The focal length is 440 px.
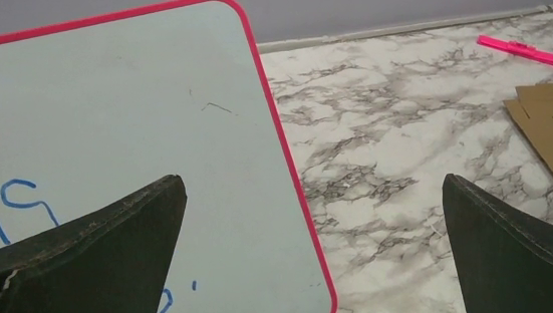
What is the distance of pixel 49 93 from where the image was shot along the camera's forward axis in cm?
30.7

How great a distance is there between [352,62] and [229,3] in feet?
1.345

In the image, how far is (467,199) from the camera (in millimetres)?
118

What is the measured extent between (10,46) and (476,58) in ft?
2.247

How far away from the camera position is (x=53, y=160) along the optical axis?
311 millimetres

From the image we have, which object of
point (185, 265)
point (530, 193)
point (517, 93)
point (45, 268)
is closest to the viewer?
point (45, 268)

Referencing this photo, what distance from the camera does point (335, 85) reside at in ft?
2.203

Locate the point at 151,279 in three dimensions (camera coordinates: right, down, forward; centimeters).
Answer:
(-3.4, 3.4, 12.9)

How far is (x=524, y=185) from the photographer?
52.9cm

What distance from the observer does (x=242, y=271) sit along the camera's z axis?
0.359 meters

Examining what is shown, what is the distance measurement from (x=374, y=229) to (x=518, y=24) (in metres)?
0.610

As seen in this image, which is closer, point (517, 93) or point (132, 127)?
point (132, 127)

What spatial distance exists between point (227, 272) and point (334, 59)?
1.522 feet

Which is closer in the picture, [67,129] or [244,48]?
[67,129]

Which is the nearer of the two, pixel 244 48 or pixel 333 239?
pixel 244 48

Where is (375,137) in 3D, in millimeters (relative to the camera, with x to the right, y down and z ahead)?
(138, -26, 590)

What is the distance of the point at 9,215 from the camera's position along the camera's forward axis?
30.5 centimetres

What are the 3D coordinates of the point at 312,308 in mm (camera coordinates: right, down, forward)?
(32, 131, 382)

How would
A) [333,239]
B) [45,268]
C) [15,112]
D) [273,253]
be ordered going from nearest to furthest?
[45,268], [15,112], [273,253], [333,239]

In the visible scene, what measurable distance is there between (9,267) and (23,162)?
25.5 cm

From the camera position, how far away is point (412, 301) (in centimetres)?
43.1

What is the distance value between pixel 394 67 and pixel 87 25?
0.514m

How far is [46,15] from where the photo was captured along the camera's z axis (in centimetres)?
63.4
